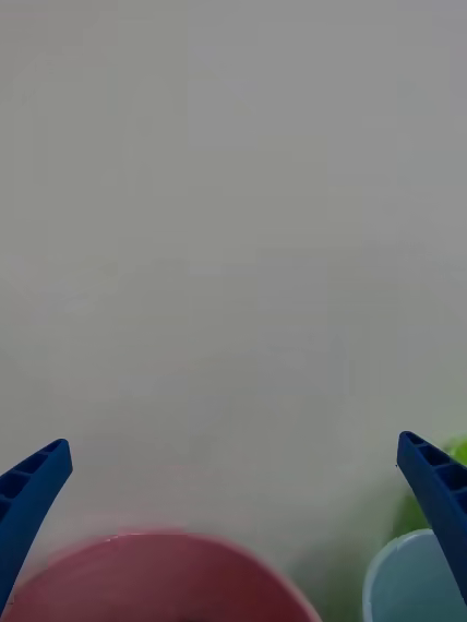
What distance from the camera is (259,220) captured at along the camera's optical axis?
0.232 meters

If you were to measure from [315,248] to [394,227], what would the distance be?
2.44 inches

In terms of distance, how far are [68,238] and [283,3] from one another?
155 millimetres

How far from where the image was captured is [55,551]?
22.9 centimetres

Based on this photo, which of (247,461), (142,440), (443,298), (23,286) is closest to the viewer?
(23,286)

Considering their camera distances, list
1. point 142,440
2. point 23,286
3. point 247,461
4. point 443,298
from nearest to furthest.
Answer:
point 23,286 < point 142,440 < point 247,461 < point 443,298

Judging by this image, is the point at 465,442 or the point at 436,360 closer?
the point at 436,360

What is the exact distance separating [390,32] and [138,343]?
22.2 centimetres

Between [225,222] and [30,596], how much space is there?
0.697ft

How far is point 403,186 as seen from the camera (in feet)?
0.887

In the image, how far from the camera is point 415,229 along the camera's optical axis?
286 mm

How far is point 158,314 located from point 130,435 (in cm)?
7.0

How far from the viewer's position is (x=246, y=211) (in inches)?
8.93

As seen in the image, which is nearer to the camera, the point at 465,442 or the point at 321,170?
the point at 321,170

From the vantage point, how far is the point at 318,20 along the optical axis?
0.734 ft

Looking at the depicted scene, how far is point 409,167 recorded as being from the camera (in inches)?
10.57

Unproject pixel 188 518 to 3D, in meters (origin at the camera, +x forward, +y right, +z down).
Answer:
(0.267, -0.029, 0.132)

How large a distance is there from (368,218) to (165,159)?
0.131 meters

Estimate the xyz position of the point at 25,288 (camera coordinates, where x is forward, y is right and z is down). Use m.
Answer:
(0.190, -0.092, -0.010)

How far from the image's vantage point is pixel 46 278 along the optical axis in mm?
193

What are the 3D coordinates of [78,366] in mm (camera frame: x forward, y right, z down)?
(209, -76, 27)

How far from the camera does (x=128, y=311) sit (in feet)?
0.699

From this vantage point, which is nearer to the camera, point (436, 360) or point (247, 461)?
point (247, 461)
